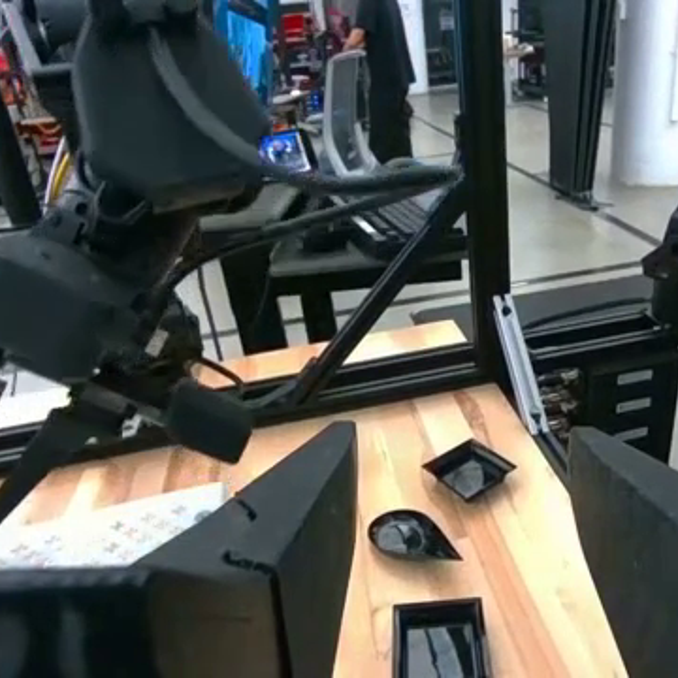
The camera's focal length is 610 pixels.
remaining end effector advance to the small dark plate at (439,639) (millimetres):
224
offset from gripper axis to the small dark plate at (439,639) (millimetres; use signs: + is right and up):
[7, -274]
